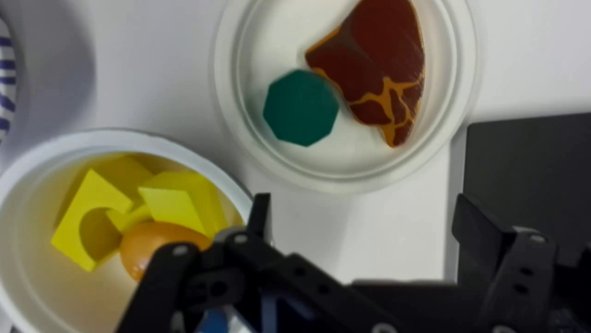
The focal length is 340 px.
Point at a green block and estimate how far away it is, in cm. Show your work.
Position in the image: (300, 110)
Edges: (292, 142), (310, 72)
Span in the image = √((310 − 292)² + (142 − 72)²) = 72 px
Physical span ≈ 4.4 cm
Depth = focal length × physical span / span in the image = 340 × 4.4 / 72 = 20.8 cm
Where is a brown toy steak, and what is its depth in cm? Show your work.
Position in the image: (368, 57)
Edges: (345, 19), (420, 99)
Span in the image = √((420 − 345)² + (99 − 19)²) = 110 px
Physical span ≈ 6.6 cm
Depth = focal length × physical span / span in the image = 340 × 6.6 / 110 = 20.4 cm
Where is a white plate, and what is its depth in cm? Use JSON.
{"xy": [349, 163], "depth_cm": 23.2}
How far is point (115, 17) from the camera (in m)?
0.202
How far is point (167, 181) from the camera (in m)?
0.190
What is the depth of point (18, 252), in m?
0.190
